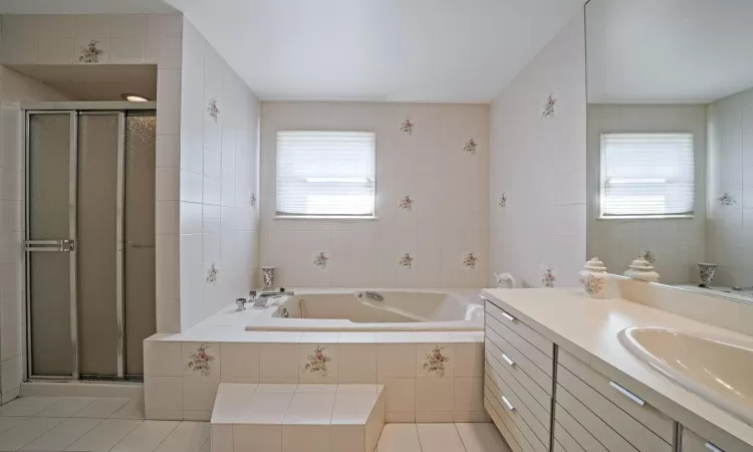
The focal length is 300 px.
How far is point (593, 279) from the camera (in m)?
1.295
